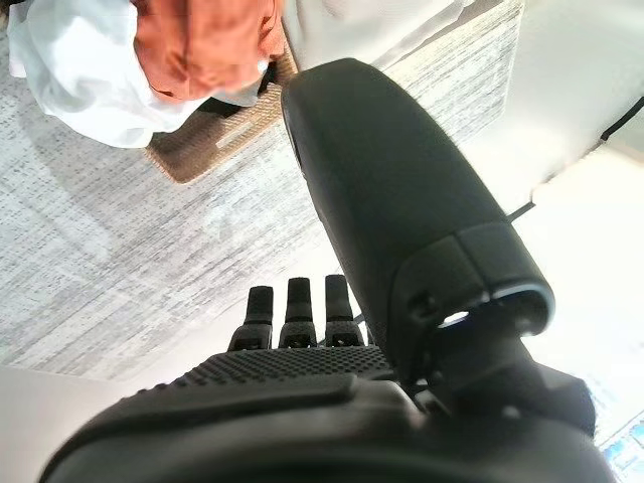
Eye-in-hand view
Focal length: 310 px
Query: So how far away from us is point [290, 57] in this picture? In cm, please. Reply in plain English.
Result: Measured from the camera, point [290, 57] is 55.6 cm away.
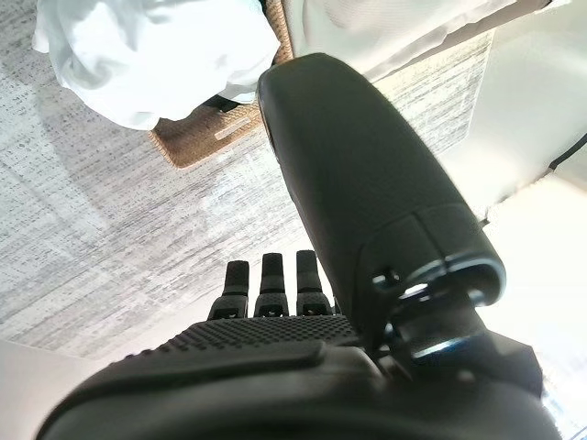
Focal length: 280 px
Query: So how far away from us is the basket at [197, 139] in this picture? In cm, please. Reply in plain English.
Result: Measured from the camera, the basket at [197, 139] is 60.5 cm away.
